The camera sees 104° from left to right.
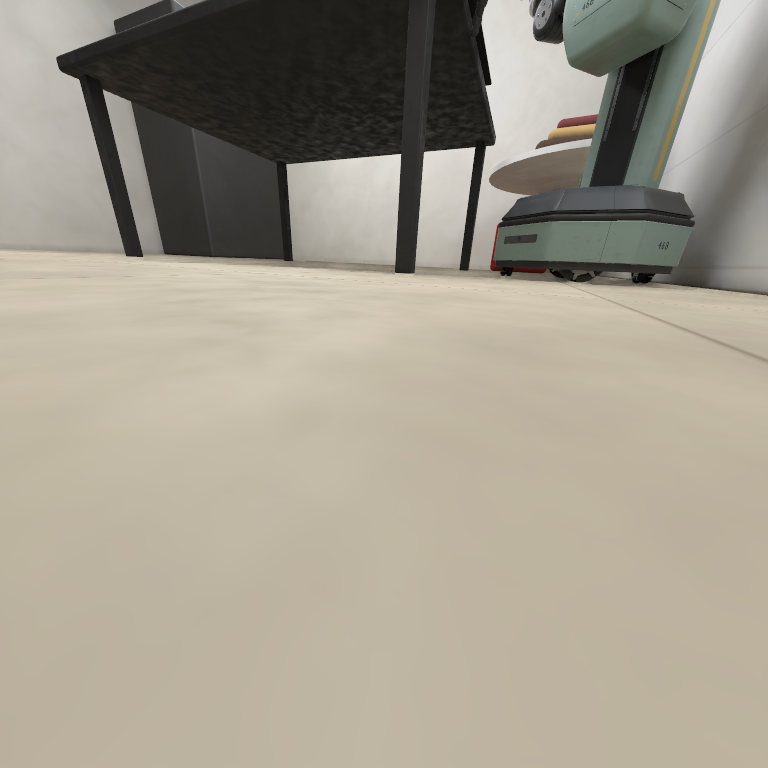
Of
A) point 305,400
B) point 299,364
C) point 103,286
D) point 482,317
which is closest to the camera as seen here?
point 305,400

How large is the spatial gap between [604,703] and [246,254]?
3627 millimetres

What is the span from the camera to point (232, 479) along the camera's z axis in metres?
0.049

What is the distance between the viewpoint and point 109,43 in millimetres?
1072

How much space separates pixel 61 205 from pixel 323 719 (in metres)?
3.684

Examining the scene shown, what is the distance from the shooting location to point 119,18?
231.3cm

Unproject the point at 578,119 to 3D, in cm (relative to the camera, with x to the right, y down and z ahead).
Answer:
(115.0, -156.4, 175.6)

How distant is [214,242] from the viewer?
8.949 ft

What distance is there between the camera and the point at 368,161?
9.693ft

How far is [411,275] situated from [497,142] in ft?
8.358

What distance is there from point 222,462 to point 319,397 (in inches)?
1.21

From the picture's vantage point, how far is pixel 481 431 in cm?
6.7

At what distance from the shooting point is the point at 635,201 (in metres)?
0.788

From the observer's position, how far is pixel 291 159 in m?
2.168

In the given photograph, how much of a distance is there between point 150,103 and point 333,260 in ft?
6.875

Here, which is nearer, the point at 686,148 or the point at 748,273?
the point at 748,273

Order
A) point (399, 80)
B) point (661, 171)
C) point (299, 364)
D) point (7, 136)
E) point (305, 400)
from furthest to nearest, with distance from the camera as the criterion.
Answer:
point (7, 136) → point (399, 80) → point (661, 171) → point (299, 364) → point (305, 400)

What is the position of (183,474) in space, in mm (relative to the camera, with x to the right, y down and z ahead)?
(-33, 15, 50)

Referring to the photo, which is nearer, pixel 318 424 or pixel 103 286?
pixel 318 424

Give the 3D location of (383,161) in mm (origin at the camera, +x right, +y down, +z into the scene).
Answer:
(-5, -2172, 2900)

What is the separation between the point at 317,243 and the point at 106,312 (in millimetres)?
3717

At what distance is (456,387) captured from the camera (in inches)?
3.54

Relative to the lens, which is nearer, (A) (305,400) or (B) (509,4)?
(A) (305,400)
